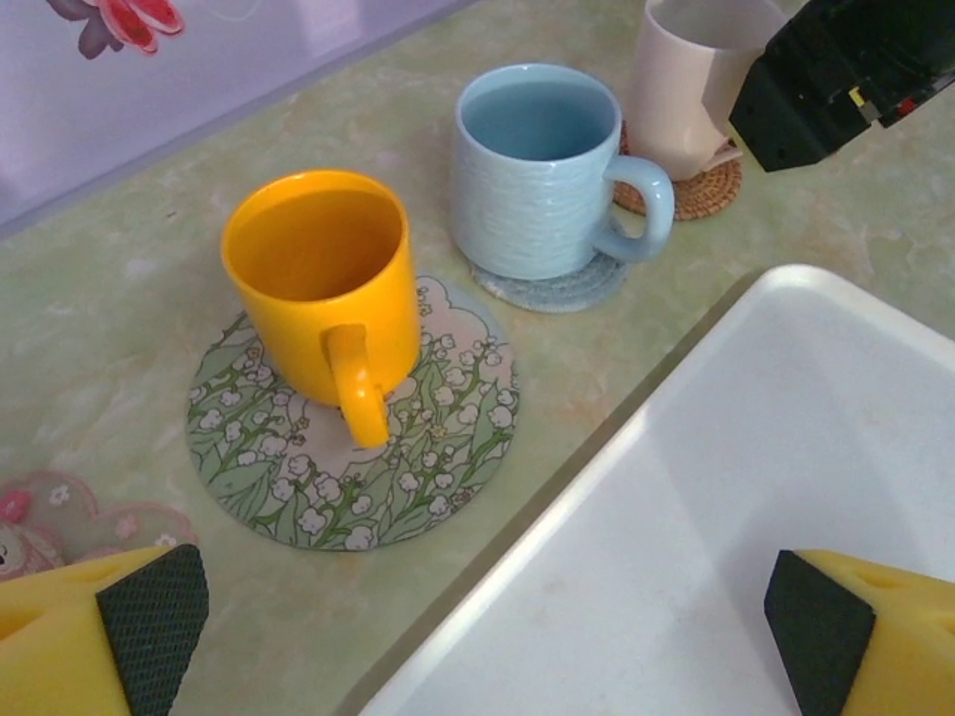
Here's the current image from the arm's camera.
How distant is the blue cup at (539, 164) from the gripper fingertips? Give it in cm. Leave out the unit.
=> 23.5
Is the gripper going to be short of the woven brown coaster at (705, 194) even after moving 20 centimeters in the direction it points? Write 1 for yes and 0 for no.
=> 1
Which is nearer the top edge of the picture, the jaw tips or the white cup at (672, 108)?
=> the white cup at (672, 108)
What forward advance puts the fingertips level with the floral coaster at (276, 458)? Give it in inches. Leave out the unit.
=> 6.6
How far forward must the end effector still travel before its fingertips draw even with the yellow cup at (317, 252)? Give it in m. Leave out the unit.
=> 0.227
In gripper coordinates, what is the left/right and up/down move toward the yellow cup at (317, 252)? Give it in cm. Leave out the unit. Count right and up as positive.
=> (-9.0, -3.0)
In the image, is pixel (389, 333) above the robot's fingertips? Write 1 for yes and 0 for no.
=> 1
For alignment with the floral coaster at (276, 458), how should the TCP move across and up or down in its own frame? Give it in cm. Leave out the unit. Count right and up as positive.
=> (-10.8, -12.0)
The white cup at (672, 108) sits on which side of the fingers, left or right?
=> right
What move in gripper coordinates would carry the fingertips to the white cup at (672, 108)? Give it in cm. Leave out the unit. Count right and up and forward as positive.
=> (11.2, 3.2, 31.9)
